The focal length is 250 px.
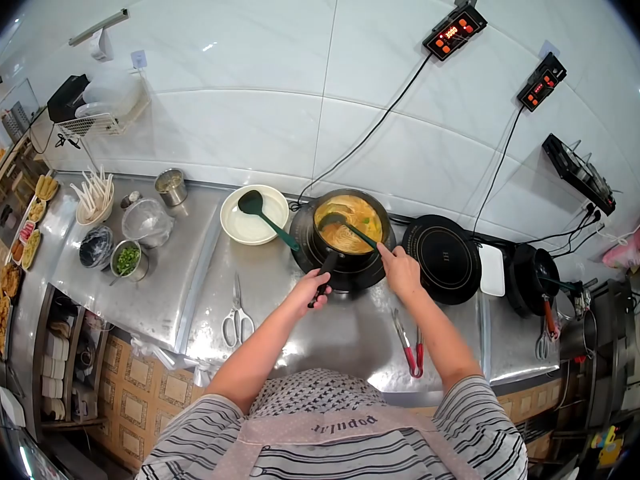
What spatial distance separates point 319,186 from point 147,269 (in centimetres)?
64.9

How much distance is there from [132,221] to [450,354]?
994mm

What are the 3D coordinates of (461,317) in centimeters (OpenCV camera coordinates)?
(49.2, 27.0, 72.2)

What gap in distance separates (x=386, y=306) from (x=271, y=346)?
1.397ft

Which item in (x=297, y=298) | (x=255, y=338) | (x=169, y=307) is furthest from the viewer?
(x=169, y=307)

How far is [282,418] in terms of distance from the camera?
236mm

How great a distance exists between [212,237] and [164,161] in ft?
1.16

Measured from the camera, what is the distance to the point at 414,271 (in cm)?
49.4

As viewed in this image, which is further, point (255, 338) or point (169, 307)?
point (169, 307)

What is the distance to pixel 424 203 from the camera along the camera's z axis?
2.598ft

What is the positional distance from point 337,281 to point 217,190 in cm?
55.9

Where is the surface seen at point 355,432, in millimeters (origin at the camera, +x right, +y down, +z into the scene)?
(39, 209, 204)

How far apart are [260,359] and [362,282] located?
19.44 inches

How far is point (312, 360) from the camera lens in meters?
0.62

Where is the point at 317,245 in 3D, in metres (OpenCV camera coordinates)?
(-0.006, 0.015, 0.710)

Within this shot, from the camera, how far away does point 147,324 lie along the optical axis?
0.59 meters

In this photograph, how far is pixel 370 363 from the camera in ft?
2.10

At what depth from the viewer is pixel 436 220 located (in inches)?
32.36

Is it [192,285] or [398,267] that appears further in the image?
[192,285]

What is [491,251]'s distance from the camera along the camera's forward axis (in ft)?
2.75

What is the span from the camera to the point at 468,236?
2.606ft

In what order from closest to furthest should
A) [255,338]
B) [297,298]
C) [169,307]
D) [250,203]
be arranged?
[255,338] < [297,298] < [169,307] < [250,203]

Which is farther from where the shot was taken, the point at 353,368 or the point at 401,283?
the point at 353,368
